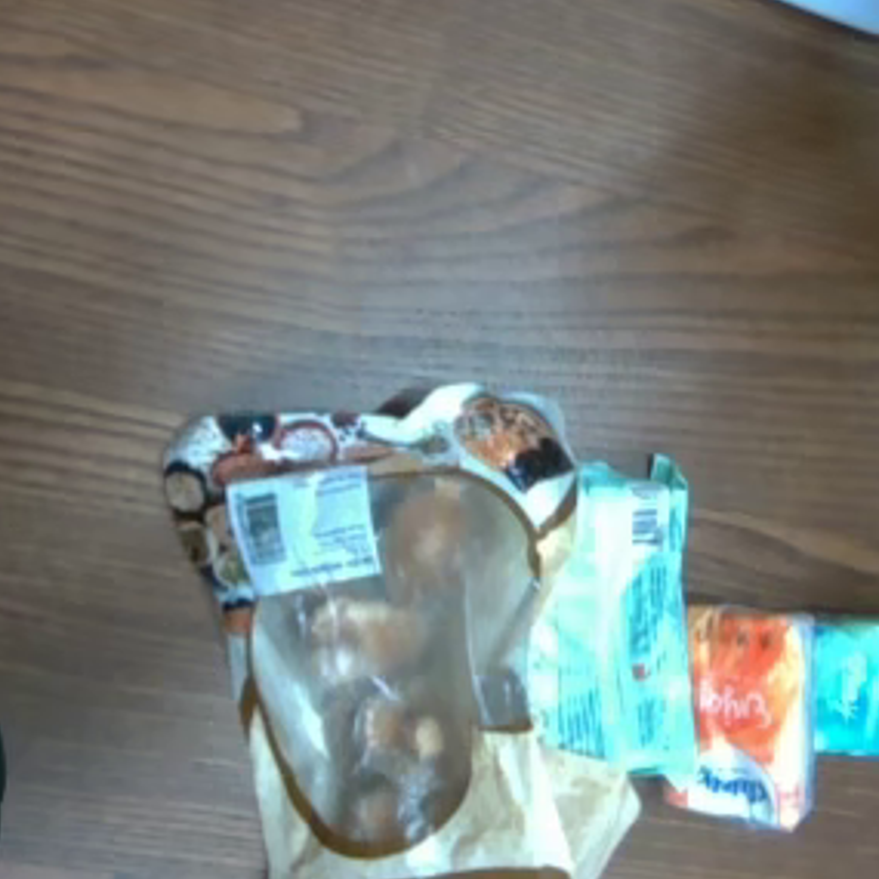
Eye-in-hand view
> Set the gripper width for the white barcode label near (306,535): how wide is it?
4.8 cm
